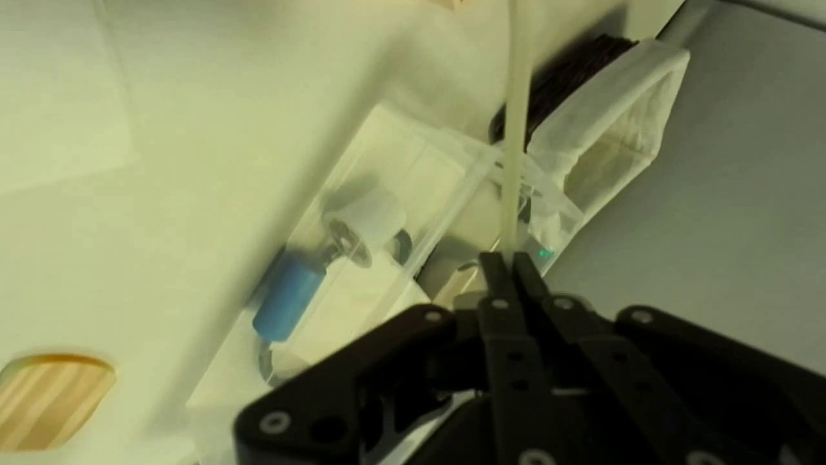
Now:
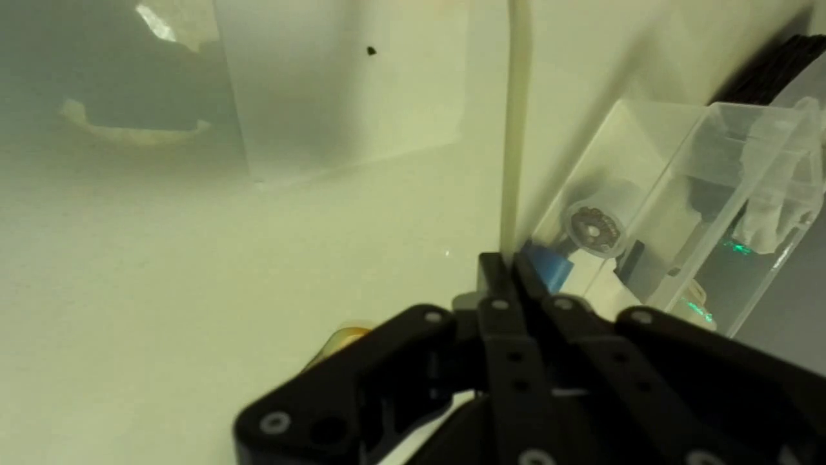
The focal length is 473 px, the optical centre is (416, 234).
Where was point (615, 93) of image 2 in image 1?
[372, 99]
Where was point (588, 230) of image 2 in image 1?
[341, 241]
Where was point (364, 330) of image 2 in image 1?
[54, 356]
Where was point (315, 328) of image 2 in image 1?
out of view
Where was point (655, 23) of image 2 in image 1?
[410, 27]
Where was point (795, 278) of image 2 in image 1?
[596, 265]
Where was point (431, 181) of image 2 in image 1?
[109, 204]
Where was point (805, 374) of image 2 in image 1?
on the gripper
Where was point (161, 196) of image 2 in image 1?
out of view
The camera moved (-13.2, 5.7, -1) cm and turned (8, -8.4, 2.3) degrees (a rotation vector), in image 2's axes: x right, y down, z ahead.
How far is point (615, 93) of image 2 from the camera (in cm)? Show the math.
Same point in image 1: (372, 99)
Lens distortion: small
With the camera's turn undone = (372, 99) rotated by (-8, 8.4, -2.3) degrees = (438, 169)
Disparity in x = 438 - 615 = -177 px
Pixels from centre = 438 - 416 = 22 px
Depth = (focal length × move right - pixels from centre × move ahead) / disparity = (473 × (-13.2) - 22 × (-1)) / (-177) = (-6243.6 - (-22)) / (-177) = -6221.6 / (-177) = 35.2 cm
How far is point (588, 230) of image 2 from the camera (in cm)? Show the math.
Same point in image 1: (341, 241)
Lens distortion: small
With the camera's turn undone = (341, 241) rotated by (-8, 8.4, -2.3) degrees = (412, 309)
Disparity in x = 412 - 588 = -176 px
Pixels from centre = 412 - 416 = -4 px
Depth = (focal length × move right - pixels from centre × move ahead) / disparity = (473 × (-13.2) - (-4) × (-1)) / (-176) = (-6243.6 - 4) / (-176) = -6247.6 / (-176) = 35.5 cm
